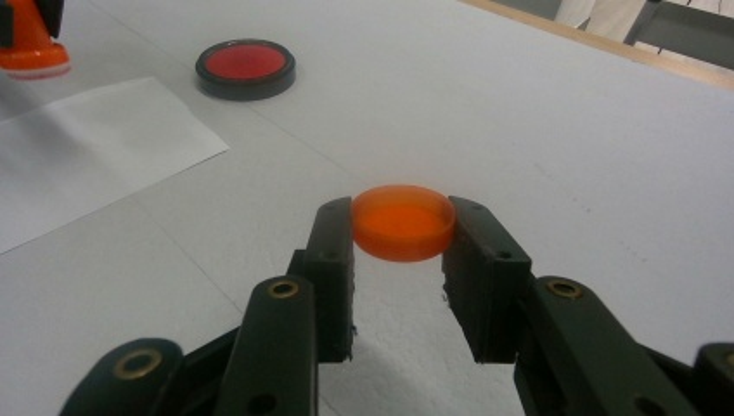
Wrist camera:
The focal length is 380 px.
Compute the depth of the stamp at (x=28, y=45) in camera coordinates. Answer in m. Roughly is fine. 0.16 m.
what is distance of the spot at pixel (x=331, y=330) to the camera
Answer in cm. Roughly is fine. I'd estimate 7 cm.
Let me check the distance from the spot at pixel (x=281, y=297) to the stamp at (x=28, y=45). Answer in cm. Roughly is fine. My estimate is 18 cm.
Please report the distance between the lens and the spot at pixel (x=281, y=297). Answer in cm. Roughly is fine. 7 cm from the camera.
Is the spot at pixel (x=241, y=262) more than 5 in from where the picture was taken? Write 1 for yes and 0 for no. 1
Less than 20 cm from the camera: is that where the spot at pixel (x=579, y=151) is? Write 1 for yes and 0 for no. 0
